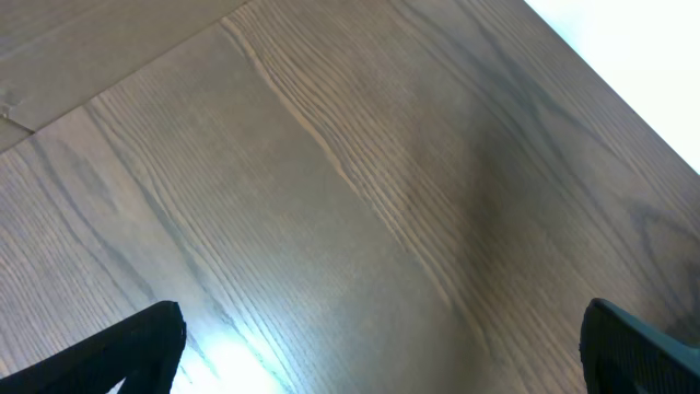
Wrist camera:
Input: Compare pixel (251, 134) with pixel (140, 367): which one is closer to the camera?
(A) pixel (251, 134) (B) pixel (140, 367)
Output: (B)
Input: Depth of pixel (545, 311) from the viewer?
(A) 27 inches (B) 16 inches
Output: (B)
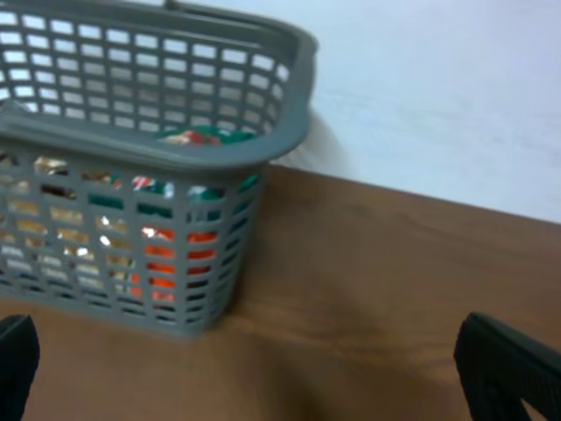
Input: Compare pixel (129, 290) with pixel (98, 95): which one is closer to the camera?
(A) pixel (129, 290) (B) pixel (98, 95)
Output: (A)
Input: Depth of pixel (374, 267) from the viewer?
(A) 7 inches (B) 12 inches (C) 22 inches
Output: (C)
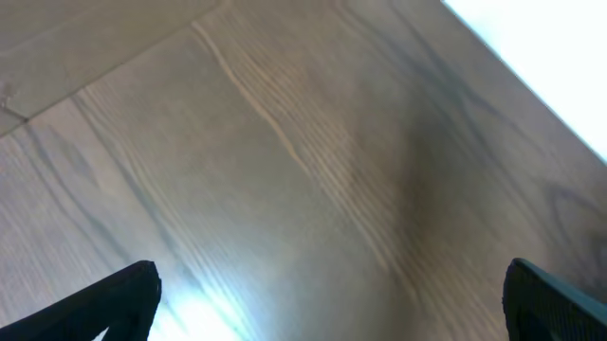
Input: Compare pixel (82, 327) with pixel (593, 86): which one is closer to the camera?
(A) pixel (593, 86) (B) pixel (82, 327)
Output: (B)
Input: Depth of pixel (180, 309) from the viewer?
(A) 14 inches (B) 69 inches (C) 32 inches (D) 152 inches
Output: (A)
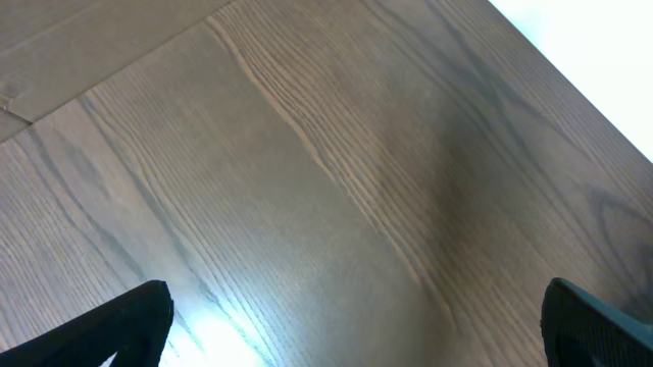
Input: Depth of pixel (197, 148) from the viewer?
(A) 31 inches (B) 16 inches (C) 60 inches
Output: (B)
